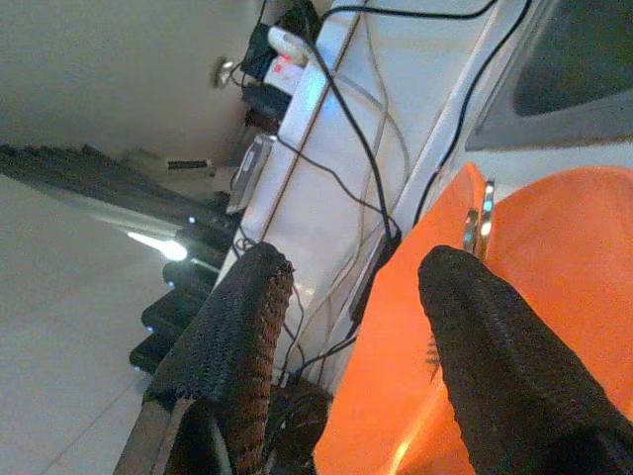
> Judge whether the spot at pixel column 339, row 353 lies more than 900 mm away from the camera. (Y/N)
N
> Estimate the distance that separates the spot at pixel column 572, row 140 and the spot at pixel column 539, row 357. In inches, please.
approximately 9.8 in
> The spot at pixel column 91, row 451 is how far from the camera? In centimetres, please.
approximately 62.0 cm
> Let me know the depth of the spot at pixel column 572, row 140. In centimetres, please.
approximately 25.8 cm
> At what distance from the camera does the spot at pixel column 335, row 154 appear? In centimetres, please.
approximately 58.9 cm
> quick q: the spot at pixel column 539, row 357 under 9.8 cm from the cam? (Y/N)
Y
